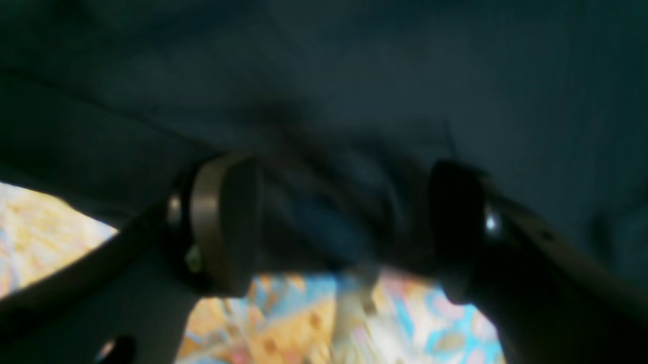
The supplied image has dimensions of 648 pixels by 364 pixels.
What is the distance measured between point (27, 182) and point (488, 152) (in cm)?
32.9

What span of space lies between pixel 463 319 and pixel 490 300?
10.7 cm

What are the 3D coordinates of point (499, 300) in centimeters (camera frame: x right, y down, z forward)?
(4.1, 2.8, 7.7)

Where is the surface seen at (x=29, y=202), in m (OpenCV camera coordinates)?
(-0.226, 0.016, 0.271)

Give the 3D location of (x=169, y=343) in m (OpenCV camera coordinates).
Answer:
(-0.035, 0.037, 0.078)

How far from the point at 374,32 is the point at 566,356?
0.179 m

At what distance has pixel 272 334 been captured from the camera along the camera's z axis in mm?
208

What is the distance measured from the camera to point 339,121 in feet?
0.657

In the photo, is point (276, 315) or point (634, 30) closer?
point (634, 30)

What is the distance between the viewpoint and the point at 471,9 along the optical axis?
17.6cm

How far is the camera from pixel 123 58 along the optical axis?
0.825ft

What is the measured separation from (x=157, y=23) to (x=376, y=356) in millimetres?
256

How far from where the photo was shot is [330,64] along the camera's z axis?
0.666 feet

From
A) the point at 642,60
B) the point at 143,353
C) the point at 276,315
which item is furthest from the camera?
the point at 276,315

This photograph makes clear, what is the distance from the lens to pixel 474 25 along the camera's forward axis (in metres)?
0.176

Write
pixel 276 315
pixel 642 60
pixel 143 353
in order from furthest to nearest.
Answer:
1. pixel 276 315
2. pixel 642 60
3. pixel 143 353

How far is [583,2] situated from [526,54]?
0.032 m

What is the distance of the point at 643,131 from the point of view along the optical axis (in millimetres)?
152

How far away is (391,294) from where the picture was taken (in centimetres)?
18.6

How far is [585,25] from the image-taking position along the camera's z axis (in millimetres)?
158

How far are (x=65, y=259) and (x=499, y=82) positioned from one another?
31.1 centimetres

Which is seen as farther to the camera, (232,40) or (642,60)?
(232,40)

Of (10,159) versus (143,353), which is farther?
(10,159)
